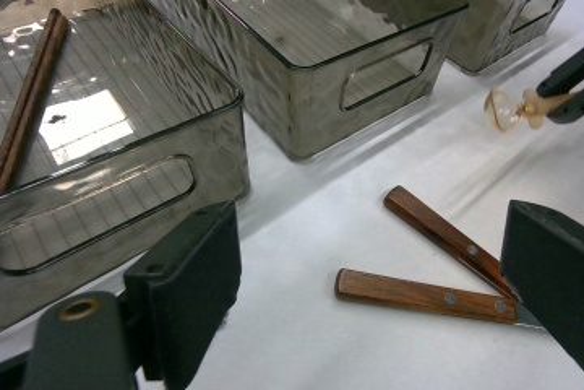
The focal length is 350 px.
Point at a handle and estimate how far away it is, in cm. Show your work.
Pixel: (364, 288)
Edge pixels: (336, 282), (515, 312)
Size in the image = sqrt((515 - 336)^2 + (312 - 282)^2) = 181 px
Physical size ≈ 9.7 cm
Distance from the camera = focal length * physical size / size in the image = 350 * 9.7 / 181 = 18.8 cm
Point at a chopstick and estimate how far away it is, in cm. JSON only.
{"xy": [34, 85], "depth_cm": 24.4}
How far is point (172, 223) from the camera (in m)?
0.19
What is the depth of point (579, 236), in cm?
7.2
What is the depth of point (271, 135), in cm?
24.5
